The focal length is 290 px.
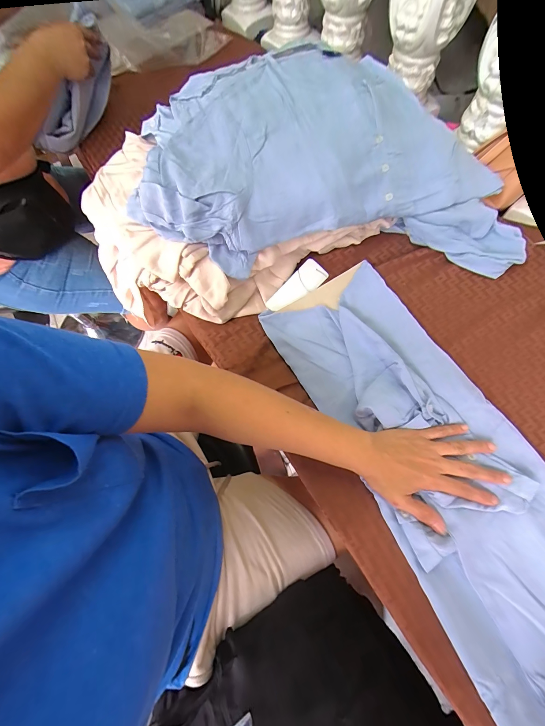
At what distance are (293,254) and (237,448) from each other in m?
0.380

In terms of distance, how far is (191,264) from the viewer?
1.473ft

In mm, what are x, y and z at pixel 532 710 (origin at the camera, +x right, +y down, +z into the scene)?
(264, 353, 295)

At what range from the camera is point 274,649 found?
0.364m

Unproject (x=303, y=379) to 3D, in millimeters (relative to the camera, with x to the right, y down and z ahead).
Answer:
(47, 24, 441)

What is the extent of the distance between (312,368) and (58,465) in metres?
0.321

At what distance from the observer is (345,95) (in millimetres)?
424

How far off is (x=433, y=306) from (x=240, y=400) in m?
0.369

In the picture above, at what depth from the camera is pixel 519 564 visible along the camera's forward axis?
1.122 ft

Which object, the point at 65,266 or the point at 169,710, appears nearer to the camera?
the point at 169,710

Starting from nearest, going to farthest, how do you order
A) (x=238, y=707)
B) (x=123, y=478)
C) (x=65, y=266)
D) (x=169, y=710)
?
(x=123, y=478) < (x=238, y=707) < (x=169, y=710) < (x=65, y=266)

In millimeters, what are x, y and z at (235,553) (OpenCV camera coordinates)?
(-54, 282, 430)

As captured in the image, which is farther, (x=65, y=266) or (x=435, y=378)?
(x=65, y=266)

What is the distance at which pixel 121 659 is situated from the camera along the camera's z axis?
190mm

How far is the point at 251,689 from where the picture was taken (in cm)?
33.4

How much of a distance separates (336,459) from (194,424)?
0.170 meters

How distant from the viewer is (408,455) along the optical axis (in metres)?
0.366

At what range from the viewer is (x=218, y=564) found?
0.415m

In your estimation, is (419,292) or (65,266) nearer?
(419,292)

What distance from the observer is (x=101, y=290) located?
0.745 m

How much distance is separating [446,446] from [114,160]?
26.88 inches

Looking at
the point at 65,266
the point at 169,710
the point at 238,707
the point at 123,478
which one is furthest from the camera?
the point at 65,266

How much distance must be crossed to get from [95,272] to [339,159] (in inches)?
25.38
